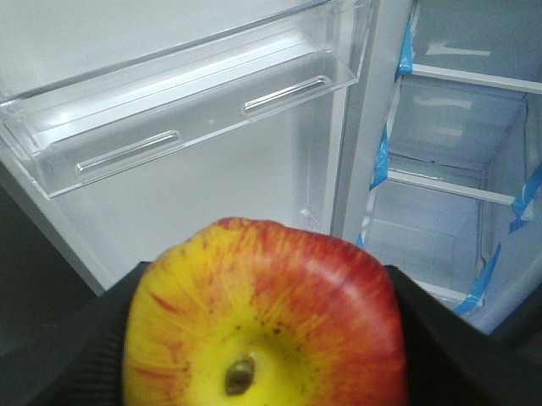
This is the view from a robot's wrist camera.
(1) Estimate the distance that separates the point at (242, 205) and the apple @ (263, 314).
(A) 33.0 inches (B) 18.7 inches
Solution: (B) 18.7 inches
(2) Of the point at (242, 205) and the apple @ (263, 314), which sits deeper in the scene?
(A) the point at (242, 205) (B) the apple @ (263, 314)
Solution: (A) the point at (242, 205)
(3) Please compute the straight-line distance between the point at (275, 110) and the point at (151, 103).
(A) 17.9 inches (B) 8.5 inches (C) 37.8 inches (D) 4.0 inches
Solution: (D) 4.0 inches
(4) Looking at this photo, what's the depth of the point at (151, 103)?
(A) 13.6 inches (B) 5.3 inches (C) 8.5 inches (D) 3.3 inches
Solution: (A) 13.6 inches
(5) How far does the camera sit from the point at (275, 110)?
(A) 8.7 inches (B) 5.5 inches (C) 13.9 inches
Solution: (C) 13.9 inches
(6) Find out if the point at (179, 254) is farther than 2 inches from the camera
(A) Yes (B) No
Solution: (A) Yes
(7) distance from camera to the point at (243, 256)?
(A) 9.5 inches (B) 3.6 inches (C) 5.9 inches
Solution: (B) 3.6 inches
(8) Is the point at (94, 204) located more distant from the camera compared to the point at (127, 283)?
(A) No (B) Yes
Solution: (B) Yes
